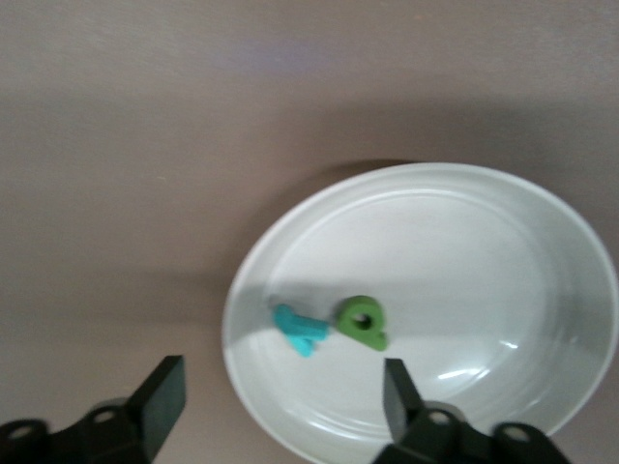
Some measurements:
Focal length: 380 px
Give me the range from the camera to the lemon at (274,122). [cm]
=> Can't see any lemon.
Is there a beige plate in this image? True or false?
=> True.
